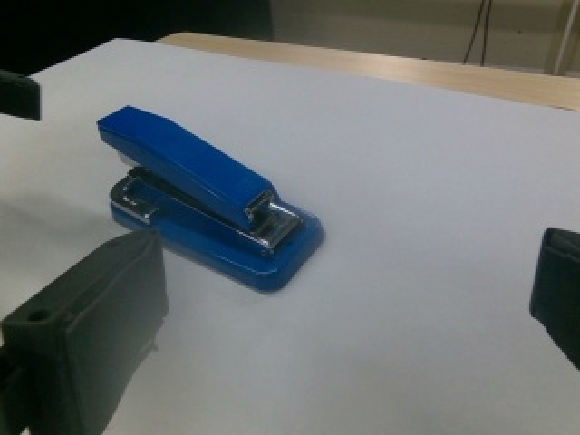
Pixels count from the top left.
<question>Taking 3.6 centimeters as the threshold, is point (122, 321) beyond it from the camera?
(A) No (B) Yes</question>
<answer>B</answer>
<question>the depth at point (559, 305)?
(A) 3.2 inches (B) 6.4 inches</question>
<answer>A</answer>
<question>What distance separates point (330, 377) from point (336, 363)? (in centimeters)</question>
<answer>0.6 centimeters</answer>
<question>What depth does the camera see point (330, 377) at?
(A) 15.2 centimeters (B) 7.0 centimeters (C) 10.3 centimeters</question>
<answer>A</answer>
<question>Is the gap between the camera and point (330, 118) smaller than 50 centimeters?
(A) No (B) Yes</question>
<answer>B</answer>
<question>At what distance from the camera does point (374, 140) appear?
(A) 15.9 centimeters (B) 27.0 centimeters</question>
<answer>B</answer>
